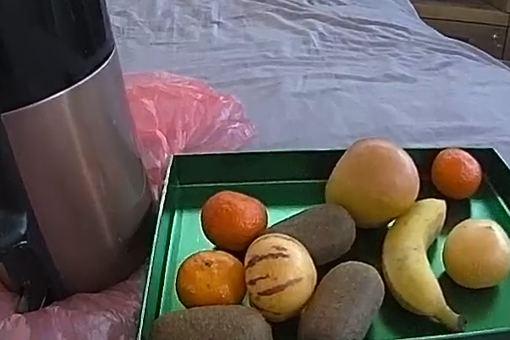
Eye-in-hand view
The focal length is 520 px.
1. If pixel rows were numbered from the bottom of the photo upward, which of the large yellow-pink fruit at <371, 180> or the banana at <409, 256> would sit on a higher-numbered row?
the large yellow-pink fruit
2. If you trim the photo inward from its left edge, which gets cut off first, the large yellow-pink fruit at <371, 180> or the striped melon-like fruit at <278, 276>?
the striped melon-like fruit
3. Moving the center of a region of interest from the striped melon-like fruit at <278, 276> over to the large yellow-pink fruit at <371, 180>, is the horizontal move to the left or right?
right
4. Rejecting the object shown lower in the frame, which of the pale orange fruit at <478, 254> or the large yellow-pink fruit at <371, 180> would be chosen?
the large yellow-pink fruit
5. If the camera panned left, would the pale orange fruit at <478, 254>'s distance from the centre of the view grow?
yes
